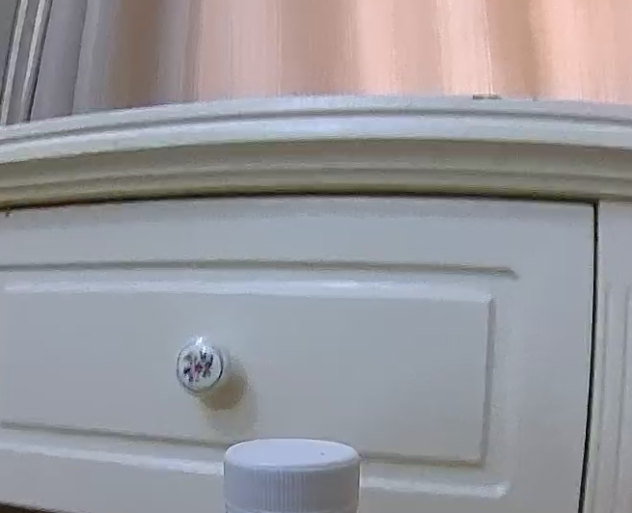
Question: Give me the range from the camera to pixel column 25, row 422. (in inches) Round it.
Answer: 16 in.

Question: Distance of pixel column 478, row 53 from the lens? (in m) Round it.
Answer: That's 0.86 m.

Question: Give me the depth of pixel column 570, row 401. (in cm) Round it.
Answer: Estimated at 34 cm.

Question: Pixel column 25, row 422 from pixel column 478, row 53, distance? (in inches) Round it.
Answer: Around 27 in.

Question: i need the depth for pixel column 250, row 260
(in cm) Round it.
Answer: Depth: 39 cm.

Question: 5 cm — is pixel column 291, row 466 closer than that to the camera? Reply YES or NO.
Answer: NO

